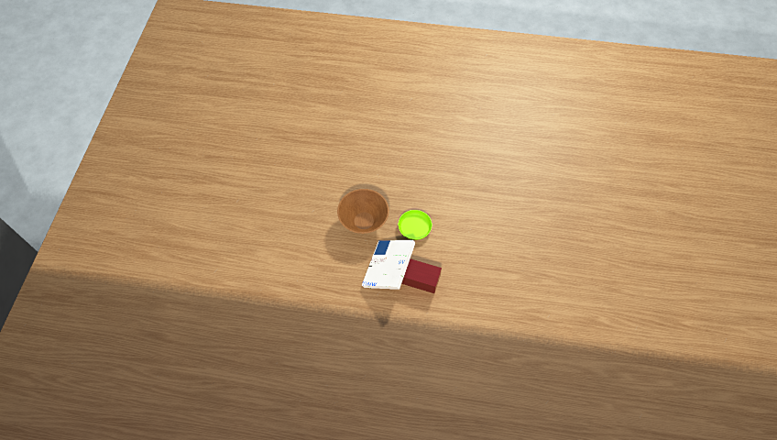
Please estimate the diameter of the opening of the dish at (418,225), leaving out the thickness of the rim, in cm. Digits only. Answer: 6.6
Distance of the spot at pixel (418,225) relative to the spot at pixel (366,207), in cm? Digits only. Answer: 11.0
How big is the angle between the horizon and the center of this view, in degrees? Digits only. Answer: 61
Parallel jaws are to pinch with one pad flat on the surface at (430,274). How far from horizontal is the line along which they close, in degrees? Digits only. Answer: 90
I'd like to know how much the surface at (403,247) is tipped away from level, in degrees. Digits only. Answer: 31
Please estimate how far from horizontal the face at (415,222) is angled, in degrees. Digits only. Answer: 0
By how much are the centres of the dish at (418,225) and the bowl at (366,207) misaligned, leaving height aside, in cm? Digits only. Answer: 10.4
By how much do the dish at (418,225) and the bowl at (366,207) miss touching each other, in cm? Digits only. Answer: 3.3
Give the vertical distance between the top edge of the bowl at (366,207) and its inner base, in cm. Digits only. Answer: 4.1
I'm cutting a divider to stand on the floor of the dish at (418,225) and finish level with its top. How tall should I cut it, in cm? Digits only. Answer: 1.0
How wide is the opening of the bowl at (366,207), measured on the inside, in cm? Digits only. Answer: 9.6
